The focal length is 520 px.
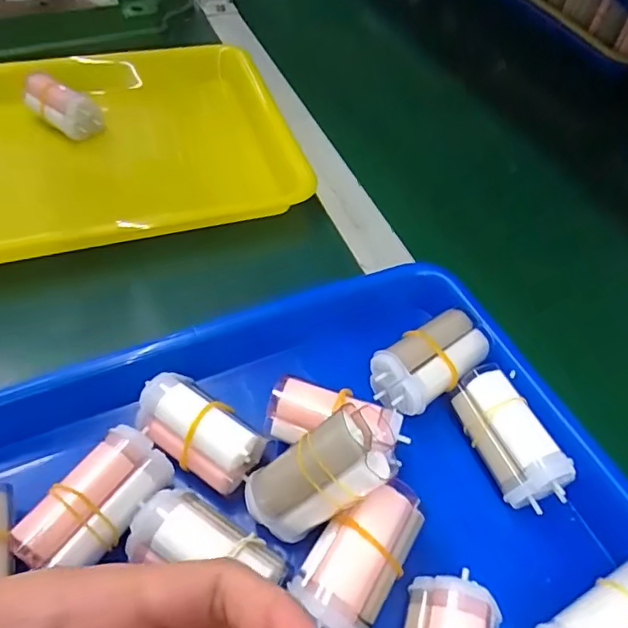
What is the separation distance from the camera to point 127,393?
0.932 ft

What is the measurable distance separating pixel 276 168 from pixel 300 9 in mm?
699

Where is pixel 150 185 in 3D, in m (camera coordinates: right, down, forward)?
(-0.204, -0.160, 0.647)

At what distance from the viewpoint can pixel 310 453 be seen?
0.22 meters

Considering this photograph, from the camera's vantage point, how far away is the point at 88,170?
60.8cm

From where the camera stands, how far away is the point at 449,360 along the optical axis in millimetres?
281

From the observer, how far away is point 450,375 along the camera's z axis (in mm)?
280

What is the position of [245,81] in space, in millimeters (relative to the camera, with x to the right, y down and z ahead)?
(-69, -235, 526)

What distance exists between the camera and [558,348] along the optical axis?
2.417 ft

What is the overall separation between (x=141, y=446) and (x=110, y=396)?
5.5 cm

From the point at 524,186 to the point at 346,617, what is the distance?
2.097 feet

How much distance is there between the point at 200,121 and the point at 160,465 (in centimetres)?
43.7

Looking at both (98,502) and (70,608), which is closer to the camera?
(70,608)

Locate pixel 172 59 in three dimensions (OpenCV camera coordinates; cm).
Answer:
(-13.7, -24.6, 50.3)

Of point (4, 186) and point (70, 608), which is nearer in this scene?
point (70, 608)

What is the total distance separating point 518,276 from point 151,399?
0.62 metres

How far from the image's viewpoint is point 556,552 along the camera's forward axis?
0.26 m

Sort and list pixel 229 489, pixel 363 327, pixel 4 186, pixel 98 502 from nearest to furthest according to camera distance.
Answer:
1. pixel 98 502
2. pixel 229 489
3. pixel 363 327
4. pixel 4 186

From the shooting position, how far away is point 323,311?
31.1cm

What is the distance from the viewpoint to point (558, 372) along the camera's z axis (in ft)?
2.44

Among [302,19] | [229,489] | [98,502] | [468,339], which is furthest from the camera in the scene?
[302,19]

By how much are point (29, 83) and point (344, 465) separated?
41.4 centimetres

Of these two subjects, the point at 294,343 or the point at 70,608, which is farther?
the point at 294,343
